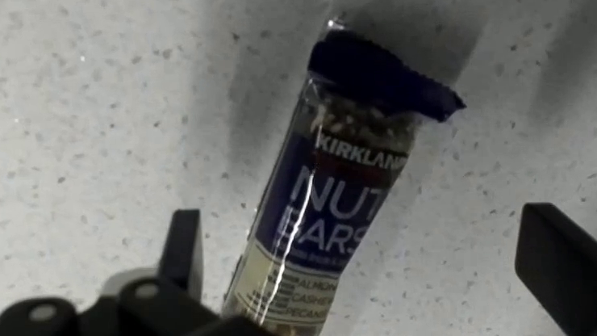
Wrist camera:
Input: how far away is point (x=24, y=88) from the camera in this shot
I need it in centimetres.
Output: Estimated at 16.4 centimetres.
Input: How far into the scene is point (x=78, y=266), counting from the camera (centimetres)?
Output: 19.4 centimetres from the camera.
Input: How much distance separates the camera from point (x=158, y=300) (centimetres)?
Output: Estimated at 10.7 centimetres.
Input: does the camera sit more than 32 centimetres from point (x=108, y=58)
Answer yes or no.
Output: No.
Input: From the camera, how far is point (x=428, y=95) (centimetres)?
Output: Somewhere near 17.4 centimetres.
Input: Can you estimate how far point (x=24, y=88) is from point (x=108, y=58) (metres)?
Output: Straight line: 0.026 metres.
